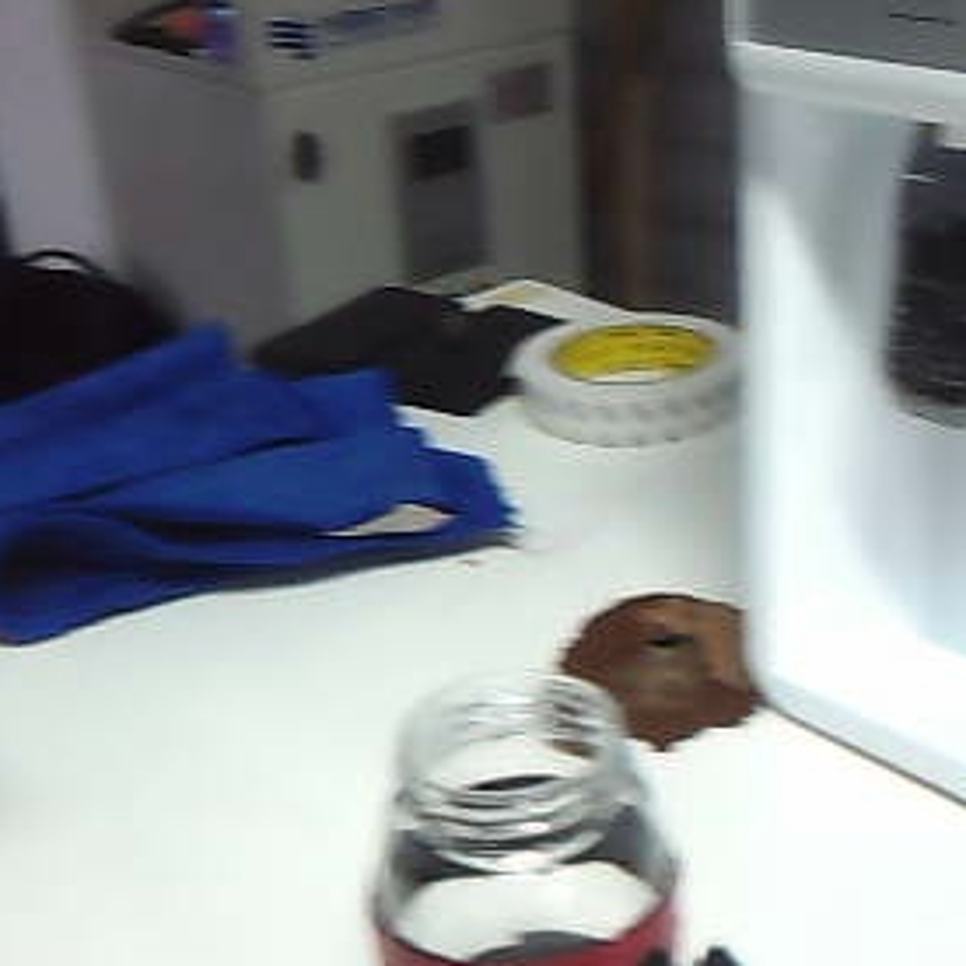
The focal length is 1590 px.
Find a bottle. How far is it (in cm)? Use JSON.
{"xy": [519, 908], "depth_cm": 29.3}
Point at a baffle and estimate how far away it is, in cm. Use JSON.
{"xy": [950, 274], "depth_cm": 40.0}
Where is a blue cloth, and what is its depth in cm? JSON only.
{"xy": [183, 491], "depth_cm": 61.0}
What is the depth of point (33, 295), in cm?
207.9
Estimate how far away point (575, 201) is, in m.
2.059
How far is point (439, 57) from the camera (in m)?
1.851
